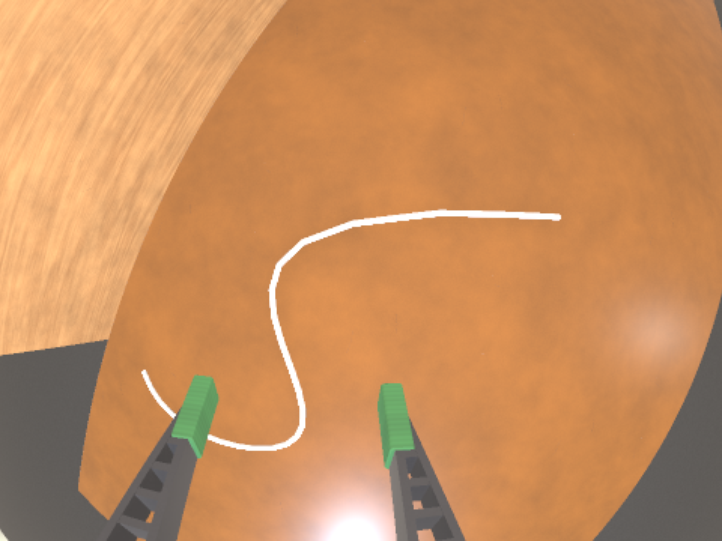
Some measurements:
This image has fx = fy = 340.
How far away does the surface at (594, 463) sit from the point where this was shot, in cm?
The camera is 21 centimeters from the surface at (594, 463).
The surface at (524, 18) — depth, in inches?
Close to 9 inches.
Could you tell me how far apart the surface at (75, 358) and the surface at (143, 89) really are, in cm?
Looks like 138 centimeters.
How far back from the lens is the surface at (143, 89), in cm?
I'd say 45 centimeters.
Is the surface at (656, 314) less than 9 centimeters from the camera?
no
